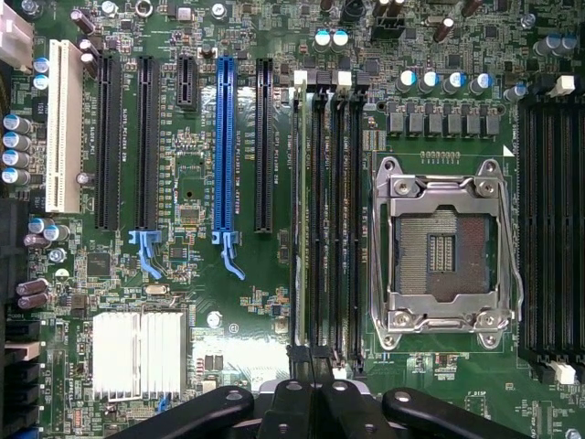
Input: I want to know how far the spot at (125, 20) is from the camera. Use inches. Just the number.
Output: 7.6
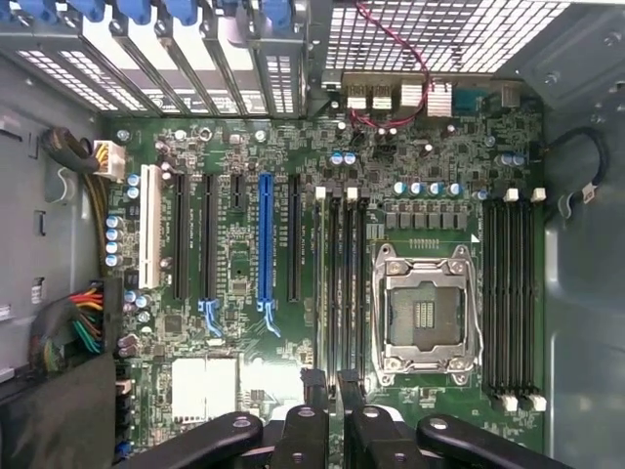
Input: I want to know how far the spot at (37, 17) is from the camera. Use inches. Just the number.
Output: 6.5
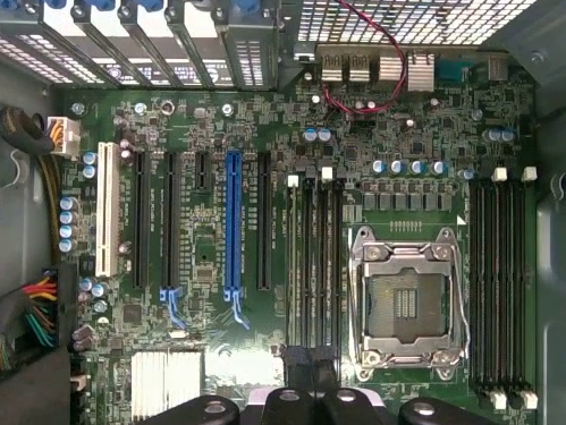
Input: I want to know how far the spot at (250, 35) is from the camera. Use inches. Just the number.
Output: 7.9
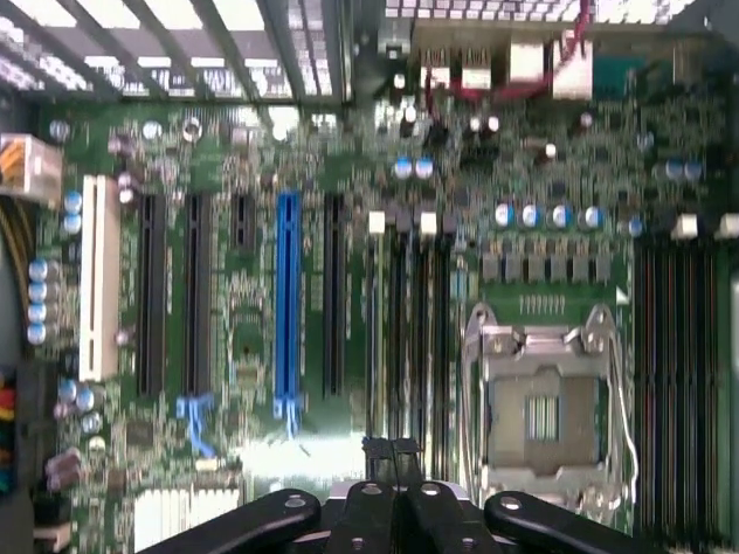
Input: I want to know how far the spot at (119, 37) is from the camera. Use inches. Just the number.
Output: 6.2
